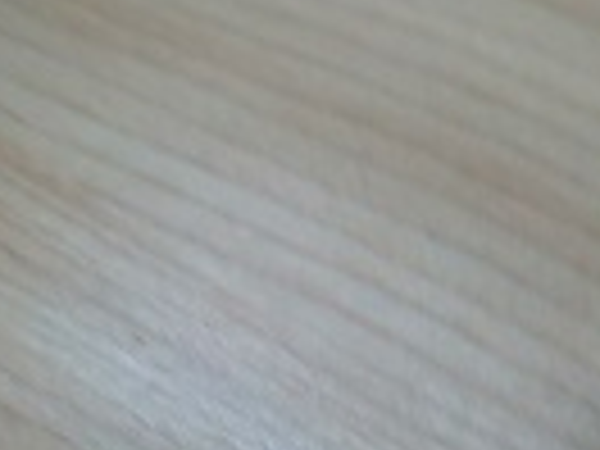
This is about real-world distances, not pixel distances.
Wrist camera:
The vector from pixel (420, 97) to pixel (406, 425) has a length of 4.7 centimeters.
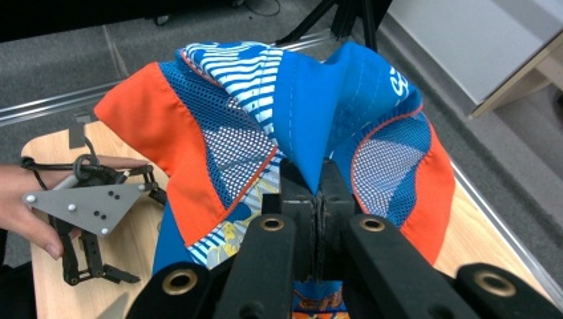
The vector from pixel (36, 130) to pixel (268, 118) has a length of 142.7 centimeters.
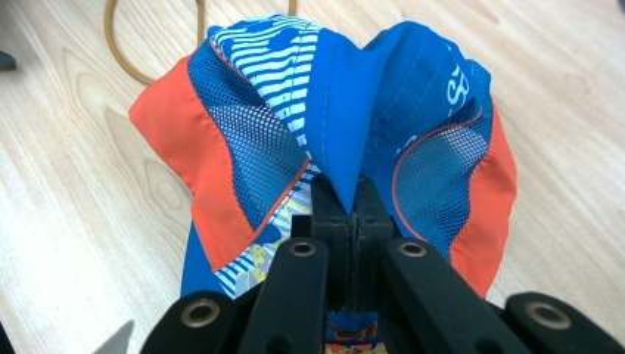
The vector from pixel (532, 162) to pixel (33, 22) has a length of 40.8 centimeters.
